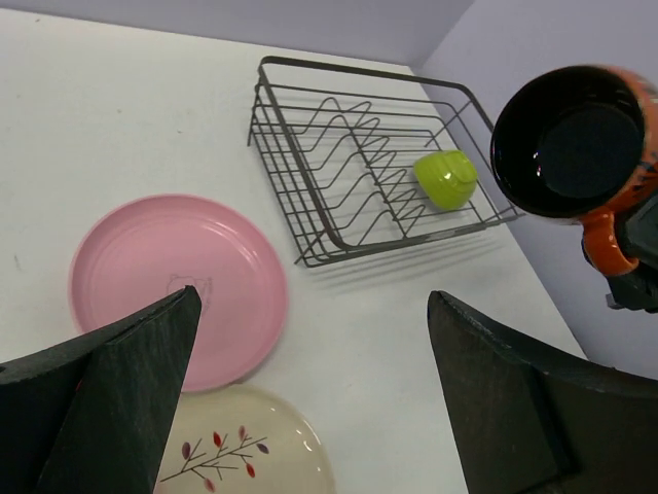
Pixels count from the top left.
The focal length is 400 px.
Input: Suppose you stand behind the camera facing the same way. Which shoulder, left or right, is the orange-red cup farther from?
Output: left
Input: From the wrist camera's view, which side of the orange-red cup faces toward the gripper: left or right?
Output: left
